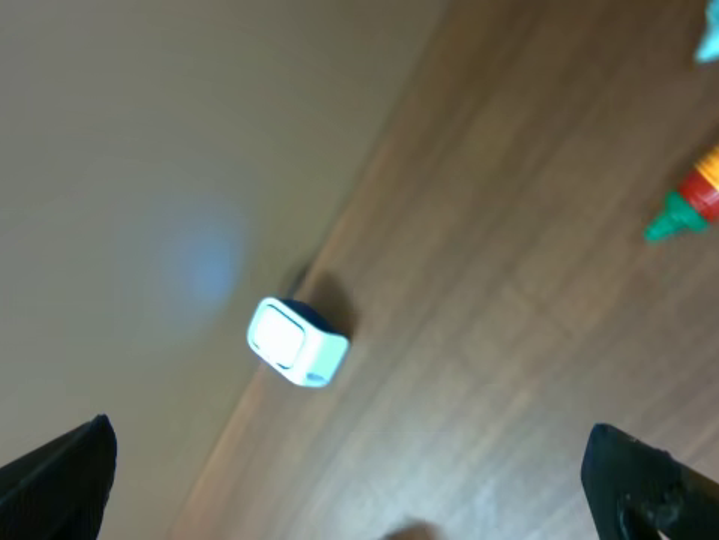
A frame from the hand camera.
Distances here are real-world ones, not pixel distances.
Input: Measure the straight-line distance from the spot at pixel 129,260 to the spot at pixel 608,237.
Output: approximately 53.8 cm
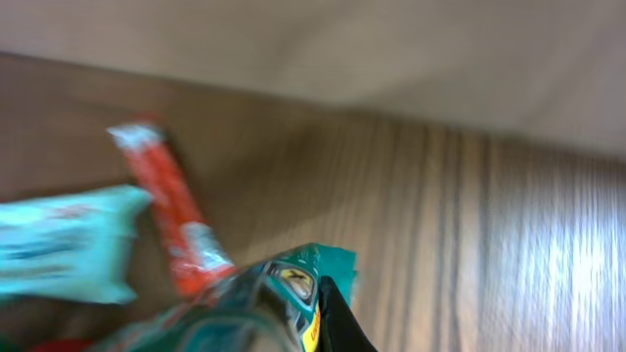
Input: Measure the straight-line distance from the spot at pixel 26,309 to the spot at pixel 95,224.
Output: approximately 7.0 cm
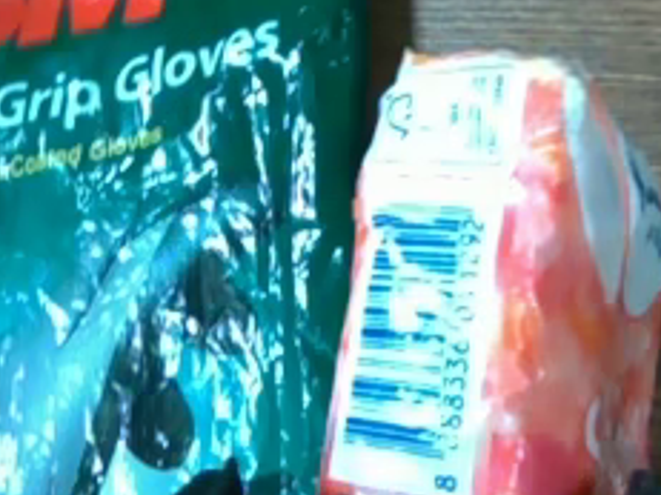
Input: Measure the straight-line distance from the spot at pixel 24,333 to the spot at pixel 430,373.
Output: approximately 10.4 cm
